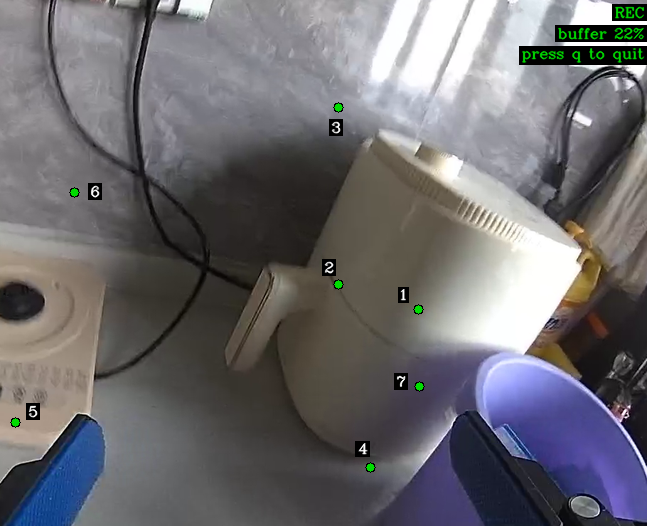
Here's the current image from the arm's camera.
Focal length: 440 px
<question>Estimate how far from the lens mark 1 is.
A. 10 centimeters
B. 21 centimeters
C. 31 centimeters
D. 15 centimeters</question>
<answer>C.</answer>
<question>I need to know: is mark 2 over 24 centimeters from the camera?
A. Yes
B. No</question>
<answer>A.</answer>
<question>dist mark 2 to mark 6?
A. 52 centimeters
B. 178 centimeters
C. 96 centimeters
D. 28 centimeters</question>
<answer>D.</answer>
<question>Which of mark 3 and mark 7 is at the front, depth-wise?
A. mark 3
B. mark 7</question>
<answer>B.</answer>
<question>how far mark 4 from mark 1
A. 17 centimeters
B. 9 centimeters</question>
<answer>A.</answer>
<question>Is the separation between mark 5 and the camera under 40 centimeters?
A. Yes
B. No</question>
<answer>A.</answer>
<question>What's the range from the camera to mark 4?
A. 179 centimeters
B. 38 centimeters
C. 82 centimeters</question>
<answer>B.</answer>
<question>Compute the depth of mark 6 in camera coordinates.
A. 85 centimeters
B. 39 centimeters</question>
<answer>B.</answer>
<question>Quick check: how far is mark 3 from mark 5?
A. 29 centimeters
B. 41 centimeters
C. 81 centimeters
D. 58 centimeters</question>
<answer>B.</answer>
